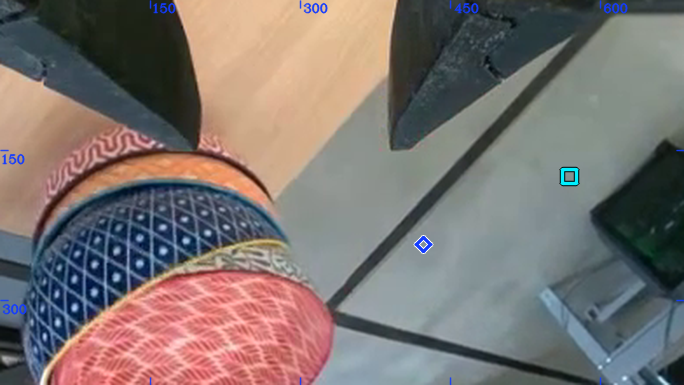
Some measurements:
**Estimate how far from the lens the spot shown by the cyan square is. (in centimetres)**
In camera coordinates, the spot shown by the cyan square has a depth of 207.6 cm.

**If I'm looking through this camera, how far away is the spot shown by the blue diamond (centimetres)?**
From the lens, the spot shown by the blue diamond is about 200.2 cm away.

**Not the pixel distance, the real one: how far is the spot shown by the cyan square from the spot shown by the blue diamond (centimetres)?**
The actual distance between the spot shown by the cyan square and the spot shown by the blue diamond is close to 60.7 cm.

